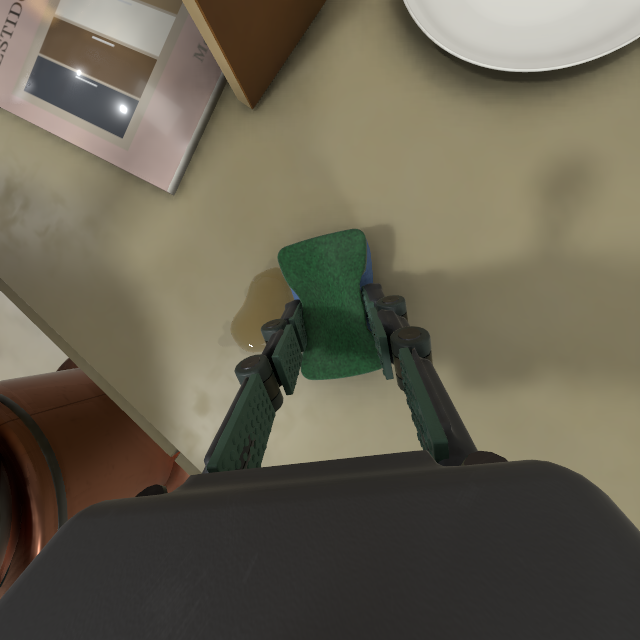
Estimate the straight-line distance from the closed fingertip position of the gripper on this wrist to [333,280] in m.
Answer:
0.028

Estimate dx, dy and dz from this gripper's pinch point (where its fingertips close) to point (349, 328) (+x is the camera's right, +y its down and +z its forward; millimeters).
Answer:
(10, 5, 4)

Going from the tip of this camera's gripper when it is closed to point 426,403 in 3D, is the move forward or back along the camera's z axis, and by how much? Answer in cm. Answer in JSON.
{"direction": "back", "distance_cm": 9.5}

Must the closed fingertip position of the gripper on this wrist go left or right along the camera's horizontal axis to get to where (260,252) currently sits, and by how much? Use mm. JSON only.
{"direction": "left", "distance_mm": 61}

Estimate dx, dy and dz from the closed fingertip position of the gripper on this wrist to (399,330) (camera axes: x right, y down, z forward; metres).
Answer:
(0.025, 0.004, -0.057)

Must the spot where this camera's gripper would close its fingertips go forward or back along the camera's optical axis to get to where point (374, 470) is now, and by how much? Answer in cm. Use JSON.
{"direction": "back", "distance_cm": 12.3}

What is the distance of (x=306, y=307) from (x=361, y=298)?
37 mm

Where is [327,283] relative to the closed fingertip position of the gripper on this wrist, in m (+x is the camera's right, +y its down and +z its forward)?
(-0.005, -0.025, 0.008)

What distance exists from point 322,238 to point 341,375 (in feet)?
0.308

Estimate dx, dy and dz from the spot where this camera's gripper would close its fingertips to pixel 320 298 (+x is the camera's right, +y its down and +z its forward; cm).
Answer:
(-0.9, -1.5, 0.9)

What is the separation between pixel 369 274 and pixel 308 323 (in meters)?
0.056

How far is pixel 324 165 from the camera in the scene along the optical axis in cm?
21.7

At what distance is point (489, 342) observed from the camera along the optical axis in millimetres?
196

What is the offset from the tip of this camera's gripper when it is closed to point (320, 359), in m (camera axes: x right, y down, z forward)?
(-0.009, 0.026, 0.007)

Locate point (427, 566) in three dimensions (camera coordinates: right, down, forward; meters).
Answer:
(0.013, 0.029, 0.031)

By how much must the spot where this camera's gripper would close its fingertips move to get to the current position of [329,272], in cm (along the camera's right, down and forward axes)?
(-0.3, -3.3, 0.8)

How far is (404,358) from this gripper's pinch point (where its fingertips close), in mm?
78

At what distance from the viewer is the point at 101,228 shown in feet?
0.829

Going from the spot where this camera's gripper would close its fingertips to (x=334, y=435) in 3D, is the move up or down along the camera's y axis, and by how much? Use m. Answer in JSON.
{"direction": "down", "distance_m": 0.094}

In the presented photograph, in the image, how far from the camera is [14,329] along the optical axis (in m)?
0.960
